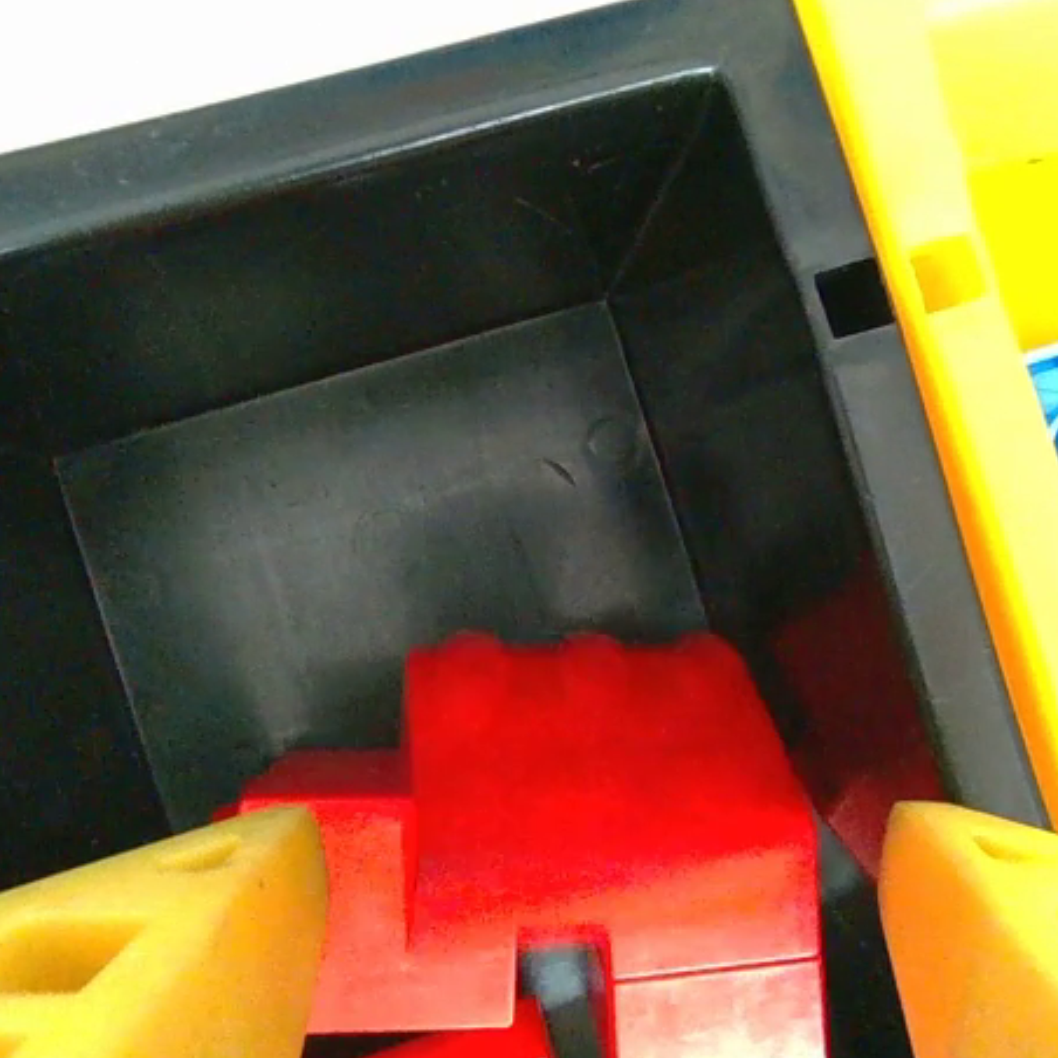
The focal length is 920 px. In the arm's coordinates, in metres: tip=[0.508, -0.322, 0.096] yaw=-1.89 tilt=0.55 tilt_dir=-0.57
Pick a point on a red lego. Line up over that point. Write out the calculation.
Red lego: at (600, 771)
Going straight down, the gripper lands at: (564, 778)
Gap right in the image ~ 0.005 m
Gap up in the image ~ 0.000 m
Image right, in the arm's axes = (cos(yaw), sin(yaw)) = (cos(-1.89), sin(-1.89)) = (-0.314, -0.949)
Image up, in the arm's axes = (-sin(yaw), cos(yaw)) = (0.949, -0.314)
Move = gap right * image right + gap up * image up = 0.005 * (-0.314, -0.949) + 0.000 * (0.949, -0.314) = (-0.002, -0.005) m
Target = tip + move = (0.508, -0.322) + (-0.002, -0.005) = (0.506, -0.327) m
Distance to move = sqrt((-0.002)**2 + (-0.005)**2) = 0.005 m
Already lined up (within 0.02 m)? 0.005 < 0.02, so yes
